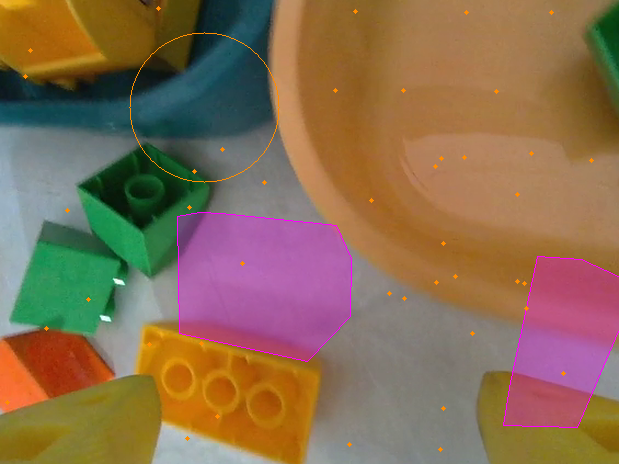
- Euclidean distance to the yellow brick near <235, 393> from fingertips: 5.7 centimetres.
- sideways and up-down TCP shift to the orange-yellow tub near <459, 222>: Right 4.6 centimetres, then up 1.5 centimetres.
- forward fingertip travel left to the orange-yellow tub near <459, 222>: 5.8 centimetres.
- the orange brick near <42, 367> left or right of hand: Left.
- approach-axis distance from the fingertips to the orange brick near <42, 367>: 4.8 centimetres.
